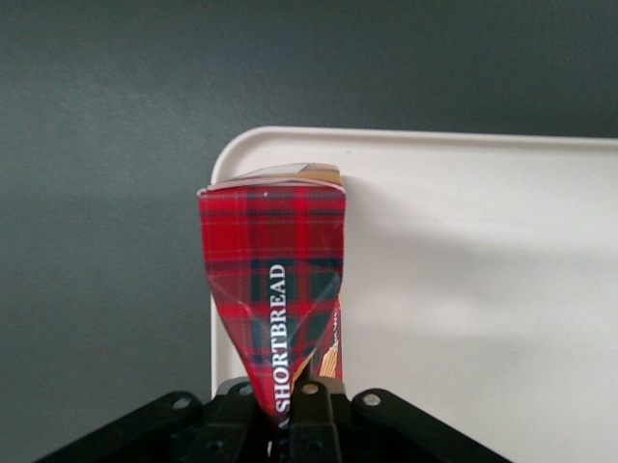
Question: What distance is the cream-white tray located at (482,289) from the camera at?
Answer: Approx. 8.8 inches

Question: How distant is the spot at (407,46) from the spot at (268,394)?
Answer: Approx. 7.8 inches

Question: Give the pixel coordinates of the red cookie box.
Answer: (275,289)

